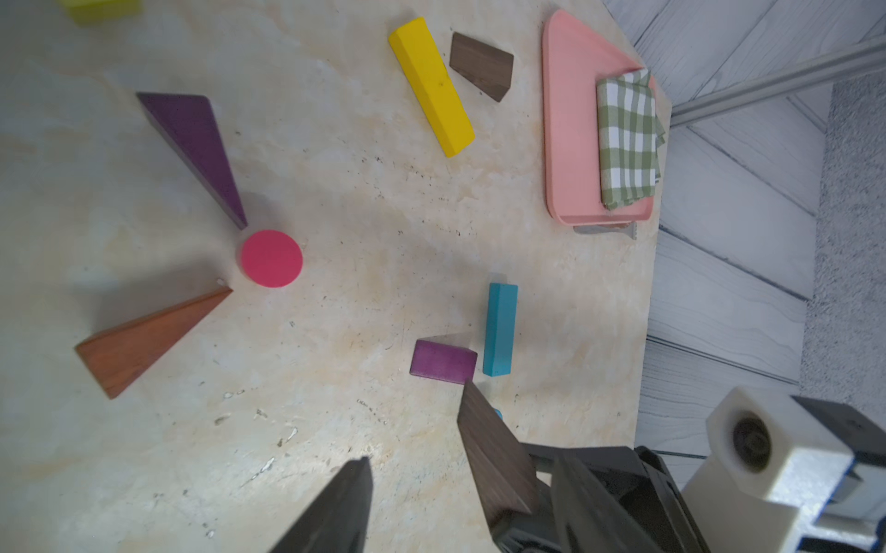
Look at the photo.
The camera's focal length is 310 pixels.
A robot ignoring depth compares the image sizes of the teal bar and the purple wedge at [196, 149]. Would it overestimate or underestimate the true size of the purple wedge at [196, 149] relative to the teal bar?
overestimate

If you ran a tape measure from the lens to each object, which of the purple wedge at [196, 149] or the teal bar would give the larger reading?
the teal bar

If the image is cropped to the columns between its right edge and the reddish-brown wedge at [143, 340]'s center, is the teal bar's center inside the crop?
yes

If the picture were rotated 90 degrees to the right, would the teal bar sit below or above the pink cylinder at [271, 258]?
below

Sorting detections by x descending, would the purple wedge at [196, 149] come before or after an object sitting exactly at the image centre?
after

